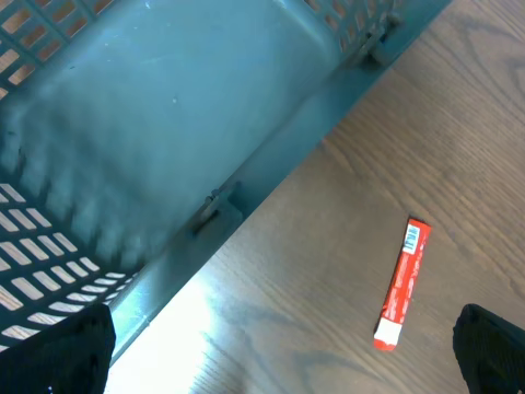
Please report the left/right offset of the thin red packet at pixel (395, 306) from the gripper. Tell me briefly.
=> Close to 13.5 cm to the right.
Is the gripper going to be short of the thin red packet at pixel (395, 306) even after moving 50 cm in the direction it points? Reply YES or NO.
=> NO.
